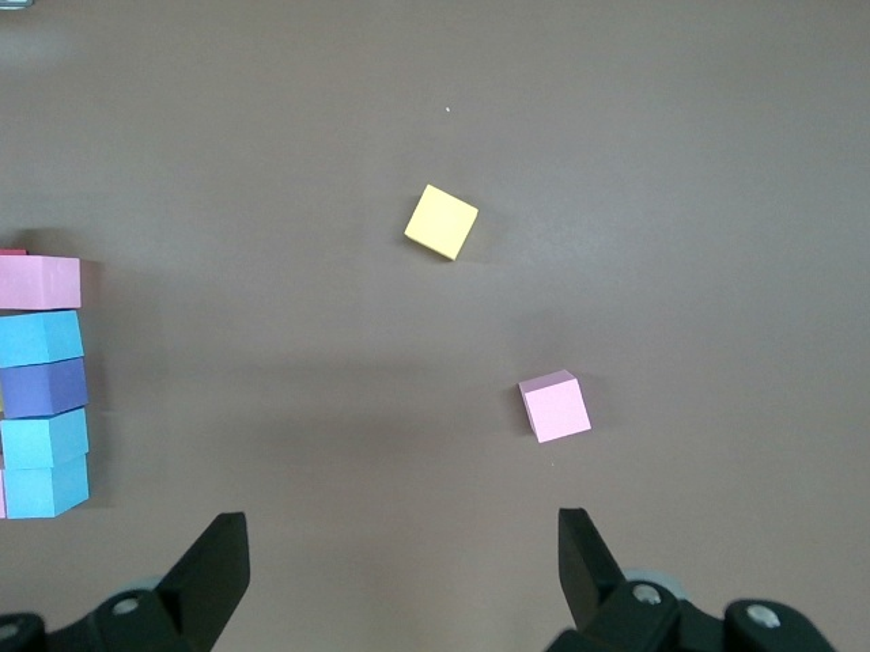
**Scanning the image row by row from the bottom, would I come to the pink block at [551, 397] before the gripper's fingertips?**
no

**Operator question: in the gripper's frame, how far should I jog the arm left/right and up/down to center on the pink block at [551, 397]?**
right by 0.140 m, down by 0.065 m

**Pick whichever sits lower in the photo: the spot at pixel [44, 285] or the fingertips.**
the fingertips

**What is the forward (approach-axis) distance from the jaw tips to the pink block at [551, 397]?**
around 0.414 m

